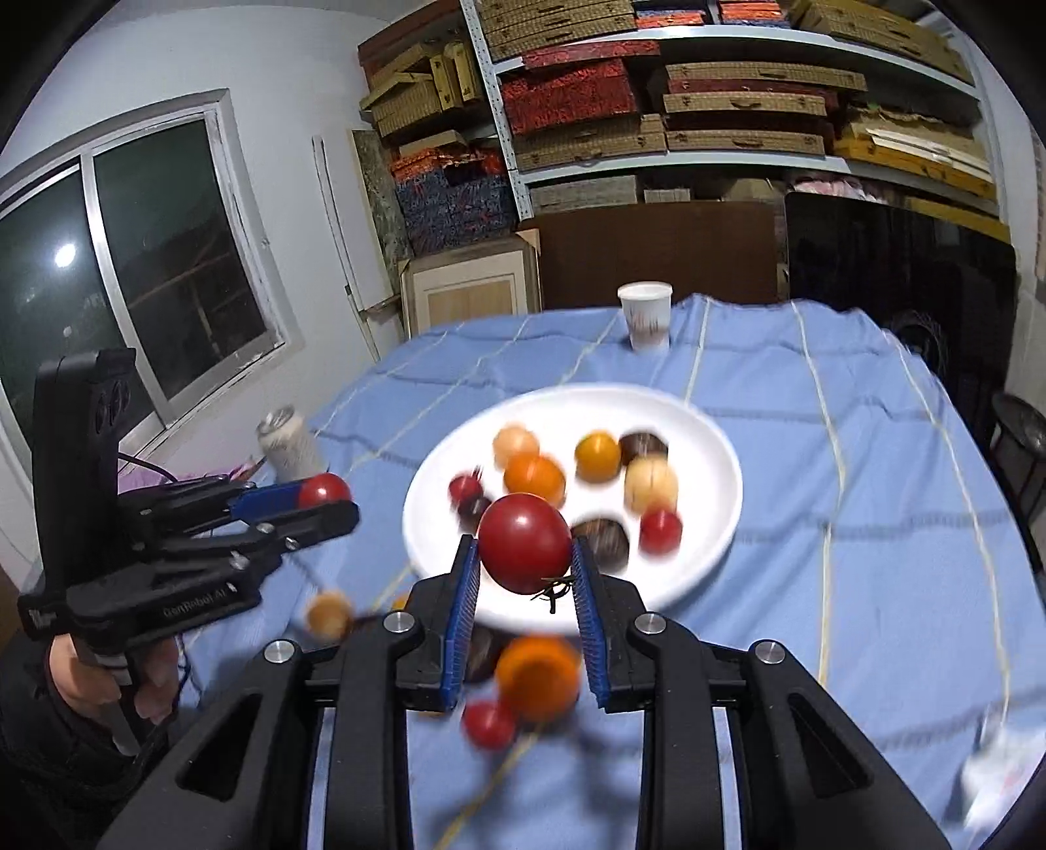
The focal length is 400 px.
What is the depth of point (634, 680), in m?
0.063
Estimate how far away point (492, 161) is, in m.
1.393
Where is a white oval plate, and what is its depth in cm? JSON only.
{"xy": [561, 414], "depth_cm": 39.4}
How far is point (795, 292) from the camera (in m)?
0.983
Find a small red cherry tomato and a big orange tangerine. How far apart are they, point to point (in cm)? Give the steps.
Small red cherry tomato: at (488, 724), depth ≈ 17.0 cm
Big orange tangerine: at (531, 473), depth ≈ 29.4 cm
Gap across the image ≈ 12.4 cm
Depth gap = 29.4 - 17.0 = 12.4 cm
Total distance = sqrt(gap across the image^2 + depth gap^2) = sqrt(12.4^2 + 12.4^2) = 17.5 cm
